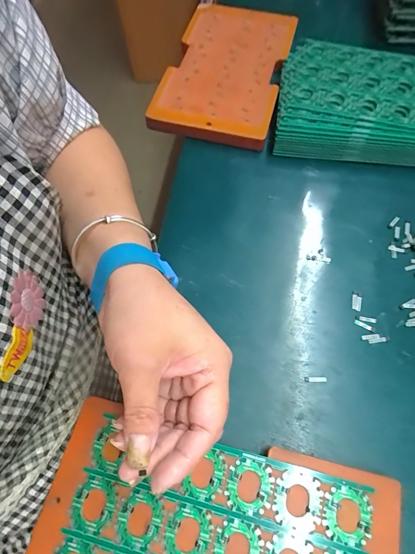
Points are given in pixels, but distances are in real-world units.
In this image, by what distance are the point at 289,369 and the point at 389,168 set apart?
0.263 metres

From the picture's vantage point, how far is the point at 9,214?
0.663ft

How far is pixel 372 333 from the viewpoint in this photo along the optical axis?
0.924 ft

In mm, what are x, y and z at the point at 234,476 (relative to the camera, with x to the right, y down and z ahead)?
(19, 143, 212)

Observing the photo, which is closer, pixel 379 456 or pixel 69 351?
pixel 379 456

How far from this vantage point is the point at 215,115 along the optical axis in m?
0.391

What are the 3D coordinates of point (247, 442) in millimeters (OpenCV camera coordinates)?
(32, 131, 237)

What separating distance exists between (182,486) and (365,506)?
0.414 feet

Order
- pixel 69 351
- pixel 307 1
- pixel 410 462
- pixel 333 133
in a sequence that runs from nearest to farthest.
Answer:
1. pixel 410 462
2. pixel 69 351
3. pixel 333 133
4. pixel 307 1

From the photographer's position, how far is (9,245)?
205mm

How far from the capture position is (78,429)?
229mm

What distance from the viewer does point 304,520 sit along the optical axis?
197mm

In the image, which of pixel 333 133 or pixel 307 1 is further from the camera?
pixel 307 1

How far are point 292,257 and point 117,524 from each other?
26.6 centimetres

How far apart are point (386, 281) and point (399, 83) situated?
24.2 centimetres

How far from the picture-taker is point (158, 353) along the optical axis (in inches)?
6.70

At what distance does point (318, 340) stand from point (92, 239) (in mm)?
204

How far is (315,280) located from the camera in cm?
31.1

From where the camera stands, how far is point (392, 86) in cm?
39.2

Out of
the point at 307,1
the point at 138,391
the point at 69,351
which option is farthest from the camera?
the point at 307,1

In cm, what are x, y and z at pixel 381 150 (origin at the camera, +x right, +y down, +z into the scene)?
(18.7, -13.1, 37.3)

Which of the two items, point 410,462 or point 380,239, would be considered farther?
point 380,239

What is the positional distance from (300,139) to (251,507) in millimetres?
357
